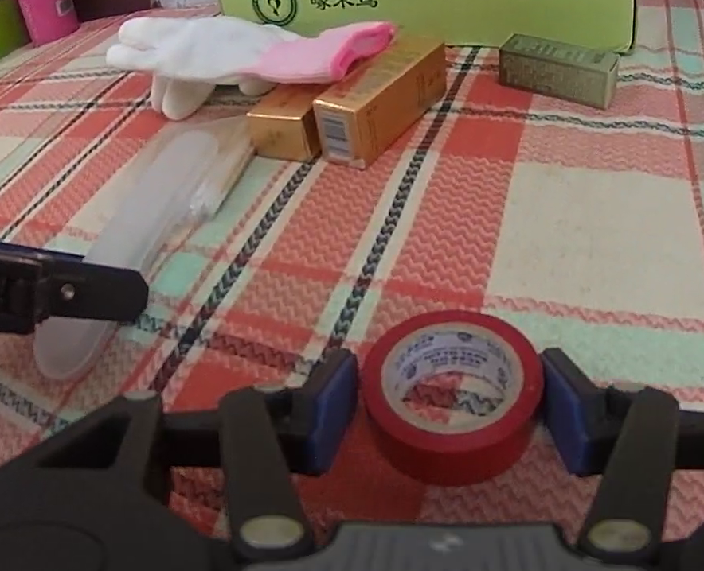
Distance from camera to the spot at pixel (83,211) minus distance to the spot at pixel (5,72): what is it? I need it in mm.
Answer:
-223 millimeters
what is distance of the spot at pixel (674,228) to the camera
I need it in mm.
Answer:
198 millimeters
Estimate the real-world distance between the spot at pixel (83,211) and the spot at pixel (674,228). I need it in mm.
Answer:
270 millimeters
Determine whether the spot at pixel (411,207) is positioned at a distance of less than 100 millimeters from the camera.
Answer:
No
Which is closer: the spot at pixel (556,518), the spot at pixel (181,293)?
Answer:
The spot at pixel (556,518)
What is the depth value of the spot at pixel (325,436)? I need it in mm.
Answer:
108 millimeters
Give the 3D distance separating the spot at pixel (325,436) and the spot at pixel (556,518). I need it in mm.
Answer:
63 millimeters
